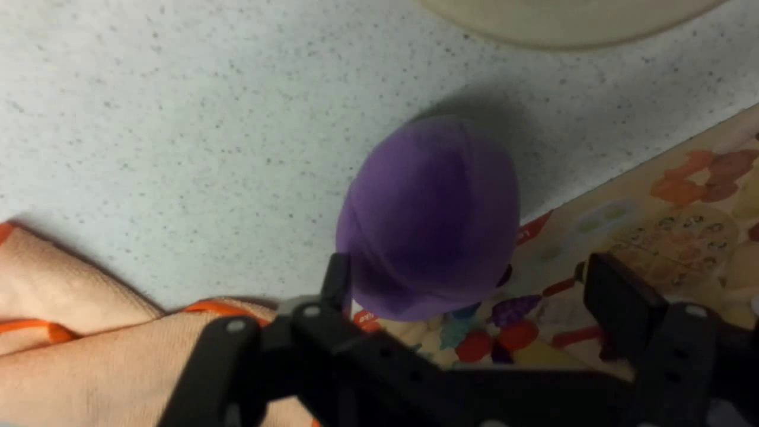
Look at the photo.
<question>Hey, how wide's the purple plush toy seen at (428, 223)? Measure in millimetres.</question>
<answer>69 millimetres</answer>
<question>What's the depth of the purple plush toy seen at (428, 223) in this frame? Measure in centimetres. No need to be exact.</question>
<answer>14 centimetres</answer>
